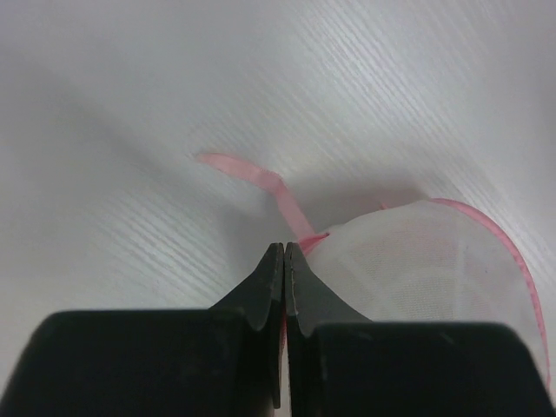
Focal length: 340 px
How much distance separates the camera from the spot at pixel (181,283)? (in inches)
Roughly 8 inches.

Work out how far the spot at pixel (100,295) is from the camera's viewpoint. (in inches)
7 inches from the camera.

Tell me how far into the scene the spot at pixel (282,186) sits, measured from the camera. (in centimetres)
The spot at pixel (282,186) sits about 18 centimetres away.

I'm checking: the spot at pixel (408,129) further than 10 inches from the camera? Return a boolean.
false

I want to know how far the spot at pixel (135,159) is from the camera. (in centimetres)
Approximately 16 centimetres.

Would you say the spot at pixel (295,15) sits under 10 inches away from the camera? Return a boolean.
true

